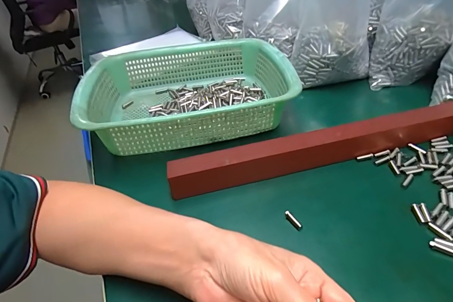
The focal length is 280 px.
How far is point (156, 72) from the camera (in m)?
0.396
